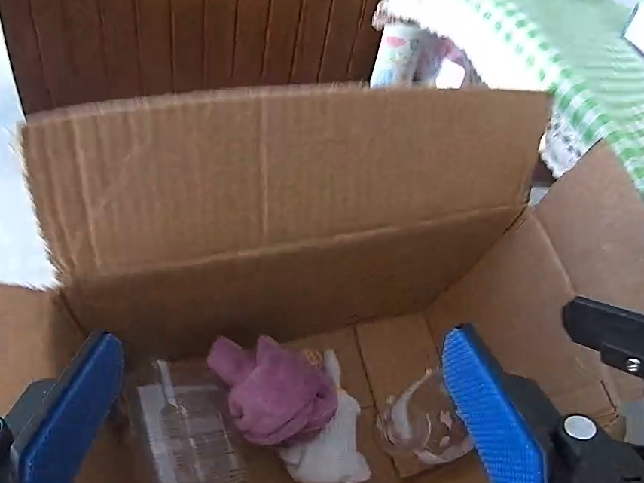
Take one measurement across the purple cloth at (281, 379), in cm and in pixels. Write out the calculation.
Actual size ≈ 5.9 cm
Edges: (228, 404), (312, 365)
Size in pixels = √((312 - 228)² + (404 - 365)²) = 93 px
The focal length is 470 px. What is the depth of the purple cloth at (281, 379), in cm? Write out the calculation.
Depth = focal length · actual size / size in pixels = 470 · 5.9 / 93 = 29.8 cm
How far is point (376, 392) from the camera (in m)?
0.38
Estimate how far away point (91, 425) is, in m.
0.09
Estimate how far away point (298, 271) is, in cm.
26.3
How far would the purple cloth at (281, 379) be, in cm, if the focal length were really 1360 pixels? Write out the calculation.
Depth = focal length · actual size / size in pixels = 1360 · 5.9 / 93 = 86.3 cm
